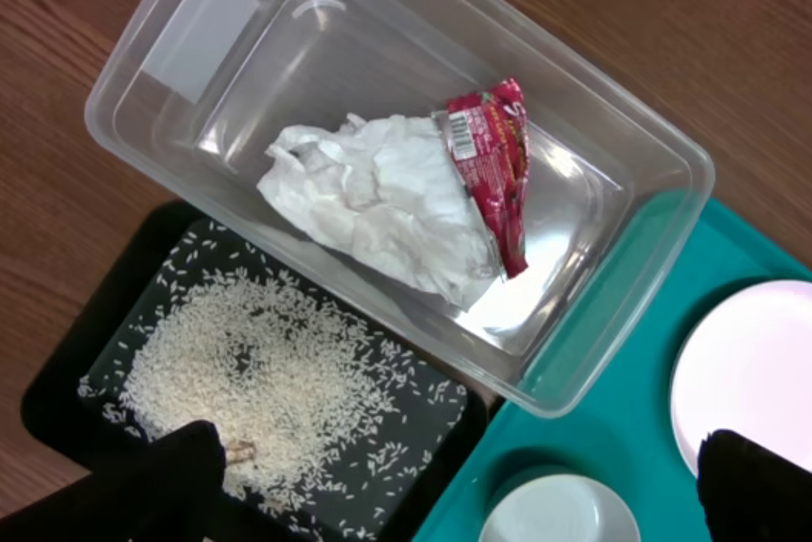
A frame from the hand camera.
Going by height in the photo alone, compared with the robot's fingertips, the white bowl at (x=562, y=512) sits lower.
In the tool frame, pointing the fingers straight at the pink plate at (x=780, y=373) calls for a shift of 10.3 inches right and 7.2 inches down.
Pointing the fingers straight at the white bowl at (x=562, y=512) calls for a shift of 3.1 inches right and 10.7 inches down.
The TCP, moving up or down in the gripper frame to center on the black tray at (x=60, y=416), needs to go 6.9 inches down.
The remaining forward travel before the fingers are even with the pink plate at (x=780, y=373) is 10.3 inches.
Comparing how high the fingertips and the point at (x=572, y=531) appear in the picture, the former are higher.
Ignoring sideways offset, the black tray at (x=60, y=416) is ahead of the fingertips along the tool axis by 7.9 inches.
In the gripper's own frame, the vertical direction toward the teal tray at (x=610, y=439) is down.
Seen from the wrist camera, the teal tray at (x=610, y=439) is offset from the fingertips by 4.6 inches right.
